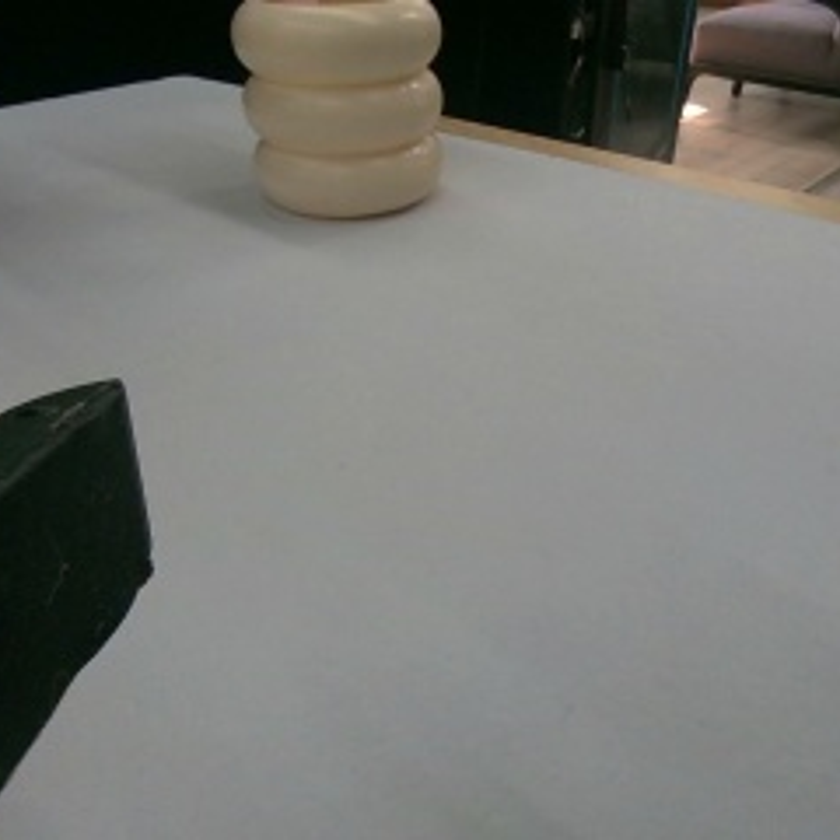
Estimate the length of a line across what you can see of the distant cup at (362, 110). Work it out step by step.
Real size ~ 9.6 cm
Endpoints: (246, 110), (439, 110)
Size in pixels = 439 - 246 = 193 px
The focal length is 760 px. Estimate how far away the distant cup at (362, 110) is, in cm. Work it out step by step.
Depth = focal length * real size / size in pixels = 760 * 9.6 / 193 = 37.8 cm
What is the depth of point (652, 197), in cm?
43.0
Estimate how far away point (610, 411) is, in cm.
25.5
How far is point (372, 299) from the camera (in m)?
0.323
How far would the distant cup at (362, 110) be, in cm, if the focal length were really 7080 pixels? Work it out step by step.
Depth = focal length * real size / size in pixels = 7080 * 9.6 / 193 = 352.2 cm
